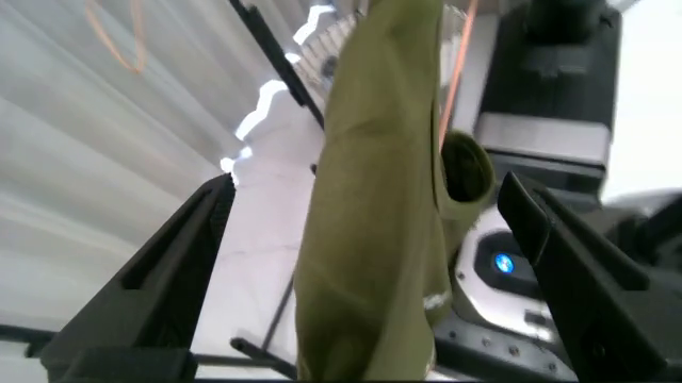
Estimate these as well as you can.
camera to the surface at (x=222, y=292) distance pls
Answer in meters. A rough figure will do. Looks like 1.4 meters.
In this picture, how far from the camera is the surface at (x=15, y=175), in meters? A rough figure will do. I'd estimate 1.0 meters.
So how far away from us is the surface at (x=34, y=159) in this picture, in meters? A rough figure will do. The depth is 1.0 meters.
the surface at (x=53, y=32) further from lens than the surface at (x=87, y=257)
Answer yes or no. no
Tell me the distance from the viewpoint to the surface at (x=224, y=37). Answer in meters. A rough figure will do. Approximately 1.5 meters.
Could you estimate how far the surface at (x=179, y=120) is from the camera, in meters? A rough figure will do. I'd estimate 1.4 meters.
